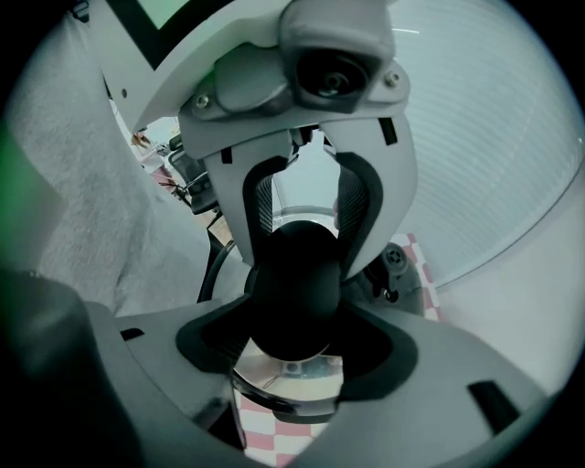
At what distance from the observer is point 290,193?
2.755 feet

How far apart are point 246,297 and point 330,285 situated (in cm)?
5.2

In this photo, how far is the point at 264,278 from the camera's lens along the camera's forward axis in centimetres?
8.6

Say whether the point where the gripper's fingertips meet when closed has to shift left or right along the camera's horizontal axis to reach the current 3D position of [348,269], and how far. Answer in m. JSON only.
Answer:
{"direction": "right", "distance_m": 0.051}

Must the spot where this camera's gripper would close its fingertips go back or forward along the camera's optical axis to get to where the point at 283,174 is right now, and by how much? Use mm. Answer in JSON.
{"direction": "forward", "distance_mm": 641}

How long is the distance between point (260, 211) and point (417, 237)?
0.552m

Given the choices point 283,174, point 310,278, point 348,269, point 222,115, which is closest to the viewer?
point 222,115

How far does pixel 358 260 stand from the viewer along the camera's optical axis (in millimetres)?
101

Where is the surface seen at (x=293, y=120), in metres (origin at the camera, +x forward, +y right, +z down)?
(0.055, 0.000, -0.051)

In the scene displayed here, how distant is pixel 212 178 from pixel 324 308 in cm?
10.7

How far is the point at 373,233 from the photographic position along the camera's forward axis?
3.46 inches

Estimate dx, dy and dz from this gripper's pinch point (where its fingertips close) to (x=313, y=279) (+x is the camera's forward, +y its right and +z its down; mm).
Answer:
(-23, 19, -22)

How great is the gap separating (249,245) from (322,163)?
516 mm

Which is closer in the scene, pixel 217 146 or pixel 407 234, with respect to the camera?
pixel 217 146

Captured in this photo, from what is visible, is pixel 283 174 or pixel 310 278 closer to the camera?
pixel 310 278

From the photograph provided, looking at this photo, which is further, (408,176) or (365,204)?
(365,204)

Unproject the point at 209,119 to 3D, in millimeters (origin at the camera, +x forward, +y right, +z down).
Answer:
(54, -43, -57)

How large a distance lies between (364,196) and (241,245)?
0.099 m

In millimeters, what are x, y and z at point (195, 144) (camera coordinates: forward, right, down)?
(64, -58, -50)

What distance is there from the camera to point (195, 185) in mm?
1308

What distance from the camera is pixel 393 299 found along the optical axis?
0.106m

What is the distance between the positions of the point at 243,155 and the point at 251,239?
0.061 metres

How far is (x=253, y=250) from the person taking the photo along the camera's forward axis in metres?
0.109

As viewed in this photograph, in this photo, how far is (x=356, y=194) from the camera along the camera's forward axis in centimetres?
9.6

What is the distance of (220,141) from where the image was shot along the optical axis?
0.208ft

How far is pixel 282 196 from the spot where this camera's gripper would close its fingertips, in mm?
870

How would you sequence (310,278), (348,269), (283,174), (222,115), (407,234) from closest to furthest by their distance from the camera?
1. (222,115)
2. (310,278)
3. (348,269)
4. (407,234)
5. (283,174)
